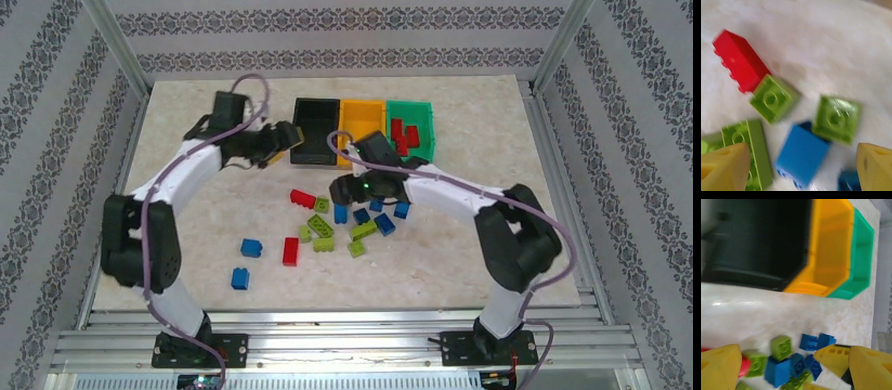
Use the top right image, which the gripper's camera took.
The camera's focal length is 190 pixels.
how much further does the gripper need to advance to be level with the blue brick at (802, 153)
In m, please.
About 0.033 meters.

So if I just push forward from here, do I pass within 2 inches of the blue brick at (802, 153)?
yes

